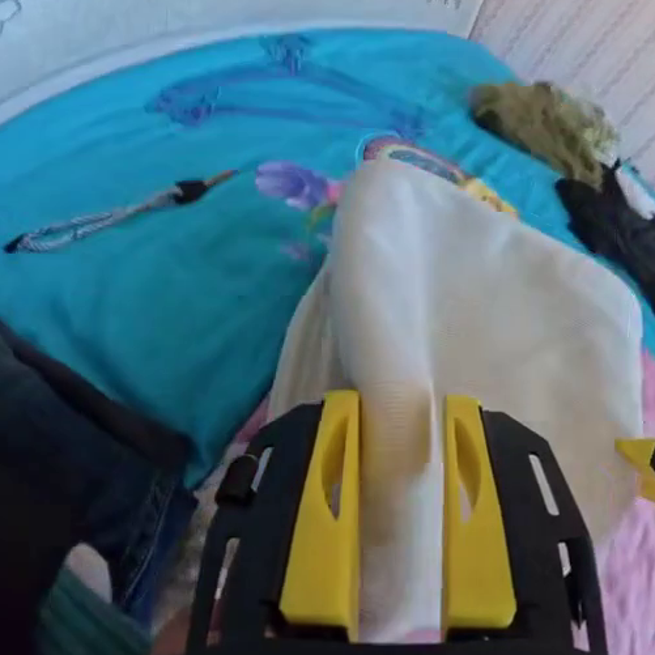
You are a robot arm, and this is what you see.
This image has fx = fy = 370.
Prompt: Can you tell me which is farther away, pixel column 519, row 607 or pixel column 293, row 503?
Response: pixel column 293, row 503

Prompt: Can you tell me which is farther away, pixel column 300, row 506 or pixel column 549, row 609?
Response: pixel column 300, row 506

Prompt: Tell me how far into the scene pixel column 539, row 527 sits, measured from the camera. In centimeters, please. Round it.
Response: 6

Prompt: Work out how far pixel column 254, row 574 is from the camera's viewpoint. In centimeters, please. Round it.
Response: 6

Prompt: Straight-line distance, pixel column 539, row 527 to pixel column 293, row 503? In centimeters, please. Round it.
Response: 6

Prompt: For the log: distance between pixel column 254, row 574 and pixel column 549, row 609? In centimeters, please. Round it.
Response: 6

